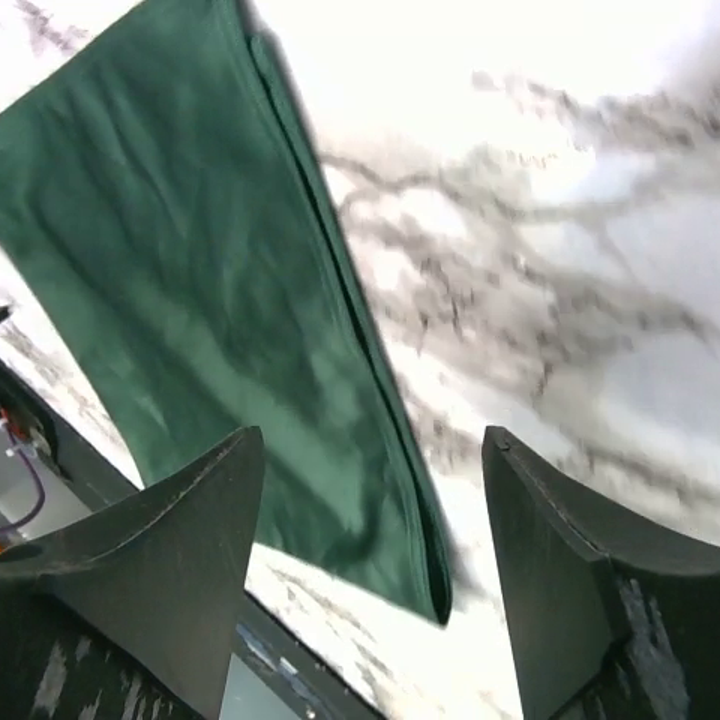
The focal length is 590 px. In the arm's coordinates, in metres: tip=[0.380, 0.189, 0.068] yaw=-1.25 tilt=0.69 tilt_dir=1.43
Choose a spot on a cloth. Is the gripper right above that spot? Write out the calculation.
Cloth: at (149, 191)
Going straight down, the gripper lands at: (468, 356)
Error right in the picture ≈ -0.149 m
Error up in the picture ≈ 0.026 m
Picture right, in the arm's axes = (cos(yaw), sin(yaw)) = (cos(-1.25), sin(-1.25)) = (0.315, -0.949)
Picture up, in the arm's axes = (-sin(yaw), cos(yaw)) = (0.949, 0.315)
Move = error right × picture right + error up × picture up = -0.149 × (0.315, -0.949) + 0.026 × (0.949, 0.315) = (-0.022, 0.150) m
Target = tip + move = (0.380, 0.189) + (-0.022, 0.150) = (0.358, 0.339) m
Distance to move = √((-0.022)² + 0.150²) = 0.152 m
Lined up (within 0.02 m)? 0.152 ≥ 0.02, so no
